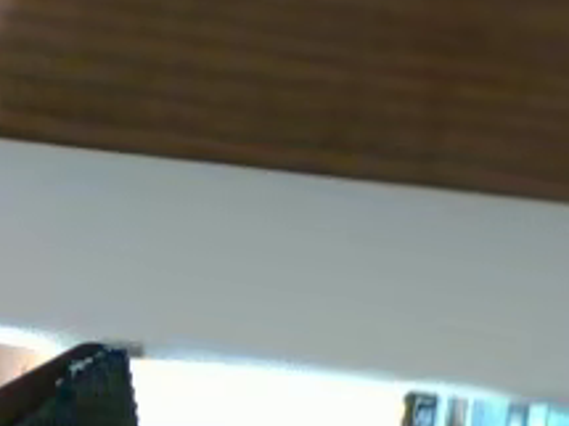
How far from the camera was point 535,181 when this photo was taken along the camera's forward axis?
0.635 feet

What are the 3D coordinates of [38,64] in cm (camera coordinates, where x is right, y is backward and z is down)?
(-5.5, -21.2, -3.5)

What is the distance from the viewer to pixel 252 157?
206 millimetres

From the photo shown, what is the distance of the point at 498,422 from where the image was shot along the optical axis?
0.138 m

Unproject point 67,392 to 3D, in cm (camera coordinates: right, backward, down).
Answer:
(-2.0, -9.2, 1.7)

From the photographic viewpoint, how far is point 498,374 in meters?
0.105

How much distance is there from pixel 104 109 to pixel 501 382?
13.4cm

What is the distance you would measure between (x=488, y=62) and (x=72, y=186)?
0.091 m

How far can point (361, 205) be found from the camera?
7.08 inches

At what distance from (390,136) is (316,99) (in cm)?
1.9

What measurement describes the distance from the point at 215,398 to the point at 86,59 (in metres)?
0.086

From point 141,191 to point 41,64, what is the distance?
54 mm

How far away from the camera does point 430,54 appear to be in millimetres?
192

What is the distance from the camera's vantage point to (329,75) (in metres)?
0.198

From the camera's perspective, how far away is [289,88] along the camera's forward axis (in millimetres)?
200

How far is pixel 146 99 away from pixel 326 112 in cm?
4.2

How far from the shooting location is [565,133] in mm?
190

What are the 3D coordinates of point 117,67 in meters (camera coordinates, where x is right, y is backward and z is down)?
(-0.037, -0.208, -0.034)
